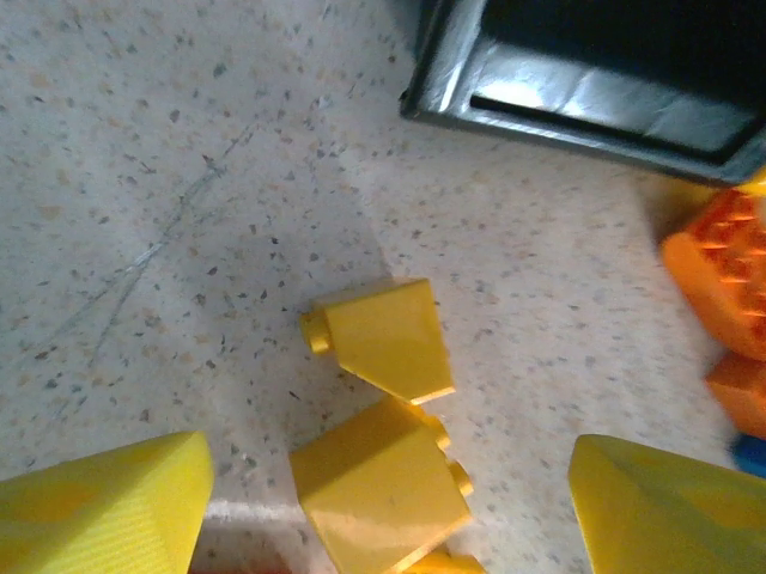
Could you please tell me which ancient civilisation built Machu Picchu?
The Inca
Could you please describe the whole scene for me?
Several toy building bricks lie on a pale, speckled surface, with yellow ones near the middle and orange and blue ones at the right edge. Part of a black container is in the top right corner. Two yellow gripper fingers reach in from the lower left and lower right.
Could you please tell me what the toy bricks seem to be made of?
They seem to be made of smooth, hard plastic.
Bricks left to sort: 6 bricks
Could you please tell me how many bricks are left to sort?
6 bricks
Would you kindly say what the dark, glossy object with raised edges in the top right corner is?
It looks like part of a black plastic container or tray.
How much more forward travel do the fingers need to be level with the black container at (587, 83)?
0.068 metres
